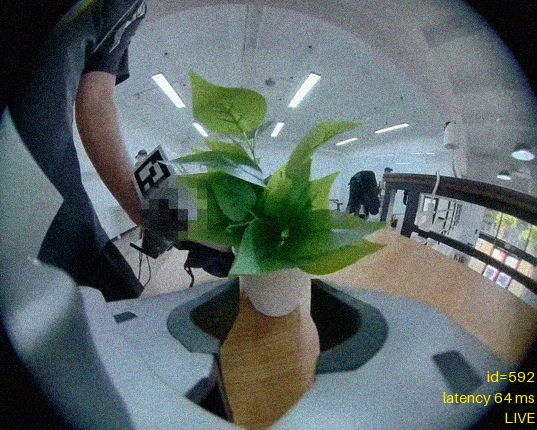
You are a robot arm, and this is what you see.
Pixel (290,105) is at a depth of two hundred thirty-two centimetres.
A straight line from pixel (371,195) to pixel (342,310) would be two hundred seventeen centimetres long.
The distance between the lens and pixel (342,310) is six centimetres.
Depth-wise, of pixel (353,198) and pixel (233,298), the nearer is pixel (233,298).
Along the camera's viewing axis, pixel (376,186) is one hundred fifty-five centimetres out.
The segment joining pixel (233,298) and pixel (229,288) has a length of one centimetre.
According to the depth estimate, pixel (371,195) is one hundred sixty-one centimetres from the camera.
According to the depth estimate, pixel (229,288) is nine centimetres from the camera.
